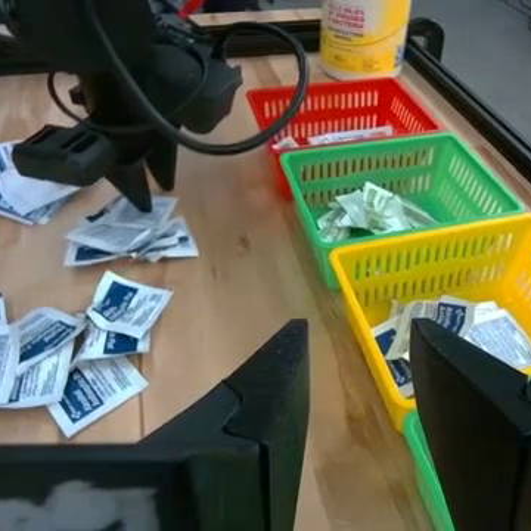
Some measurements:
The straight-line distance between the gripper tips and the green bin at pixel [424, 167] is thirty-three centimetres.
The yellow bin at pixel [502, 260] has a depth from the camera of thirty-four centimetres.
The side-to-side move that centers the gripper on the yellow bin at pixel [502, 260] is twelve centimetres to the right.
